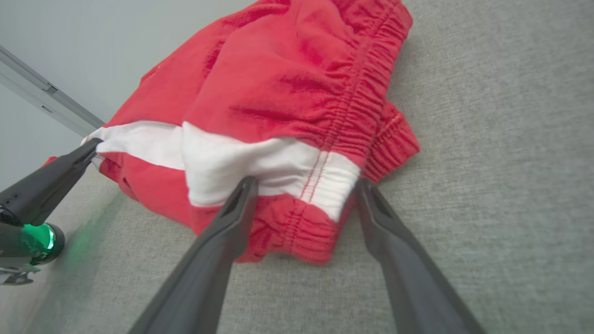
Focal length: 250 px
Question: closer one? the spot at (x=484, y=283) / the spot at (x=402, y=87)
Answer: The spot at (x=484, y=283) is nearer the lens.

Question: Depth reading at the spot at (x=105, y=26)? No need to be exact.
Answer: The camera is 668 millimeters from the spot at (x=105, y=26).

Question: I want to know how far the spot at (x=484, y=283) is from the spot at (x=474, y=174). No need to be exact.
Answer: roughly 39 millimeters

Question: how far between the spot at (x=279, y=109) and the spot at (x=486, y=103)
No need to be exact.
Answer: My estimate is 90 millimeters.

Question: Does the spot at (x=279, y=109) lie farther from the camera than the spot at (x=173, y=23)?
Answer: nope

